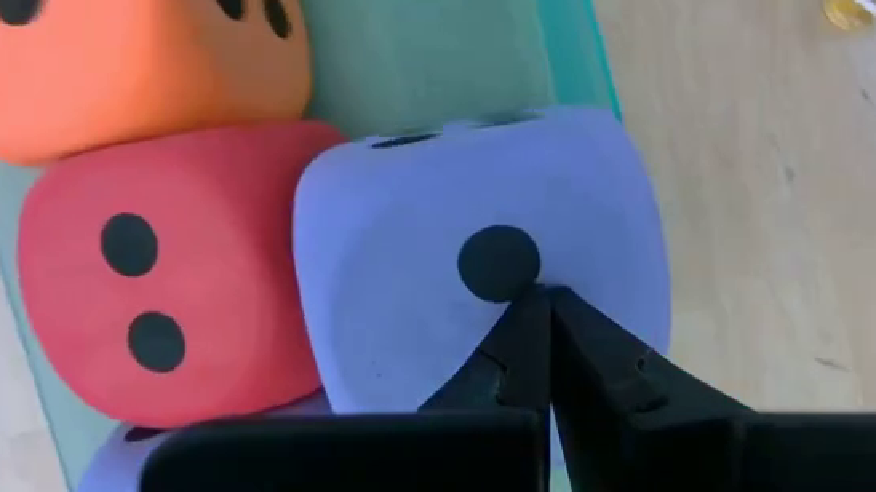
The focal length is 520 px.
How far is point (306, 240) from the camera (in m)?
0.115
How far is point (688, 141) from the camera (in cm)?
18.8
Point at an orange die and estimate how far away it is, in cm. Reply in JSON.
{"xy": [144, 29], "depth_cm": 13.3}
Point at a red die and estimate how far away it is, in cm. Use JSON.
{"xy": [162, 293], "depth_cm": 13.5}
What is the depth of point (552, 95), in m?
0.194
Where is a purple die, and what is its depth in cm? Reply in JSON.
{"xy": [467, 210], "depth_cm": 11.1}
